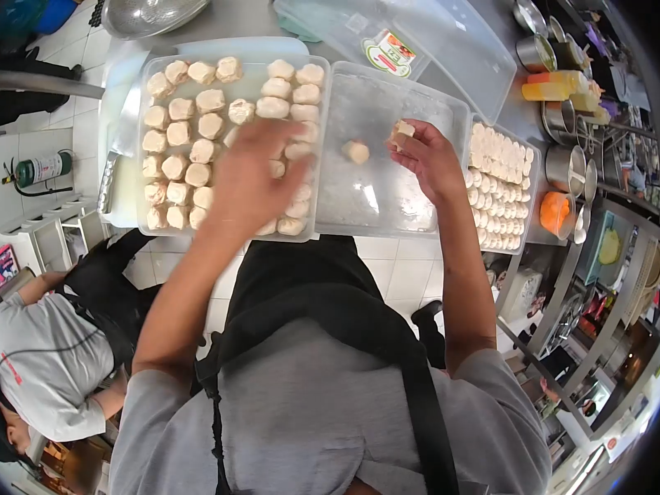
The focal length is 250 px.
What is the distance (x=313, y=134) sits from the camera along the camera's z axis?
1.146 feet

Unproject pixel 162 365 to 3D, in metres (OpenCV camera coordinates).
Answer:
(-0.200, 0.147, 0.235)

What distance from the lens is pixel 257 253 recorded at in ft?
2.329

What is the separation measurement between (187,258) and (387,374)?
24.7cm

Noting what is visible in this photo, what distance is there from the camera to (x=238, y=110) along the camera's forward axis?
313mm

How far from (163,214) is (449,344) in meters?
0.516

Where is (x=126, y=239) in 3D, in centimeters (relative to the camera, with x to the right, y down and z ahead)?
(-91.4, -2.9, 87.1)

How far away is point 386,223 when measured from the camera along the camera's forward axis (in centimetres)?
49.8

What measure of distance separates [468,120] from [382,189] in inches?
9.51

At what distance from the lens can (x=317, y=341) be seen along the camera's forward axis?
0.837 ft

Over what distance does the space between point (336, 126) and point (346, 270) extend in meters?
0.389

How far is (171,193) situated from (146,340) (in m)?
0.222

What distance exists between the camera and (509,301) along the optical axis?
1034mm

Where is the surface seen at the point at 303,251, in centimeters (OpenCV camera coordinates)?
(-7.4, 1.2, 71.6)

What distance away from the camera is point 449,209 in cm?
34.2

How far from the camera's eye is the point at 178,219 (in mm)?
346

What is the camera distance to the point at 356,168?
0.440m
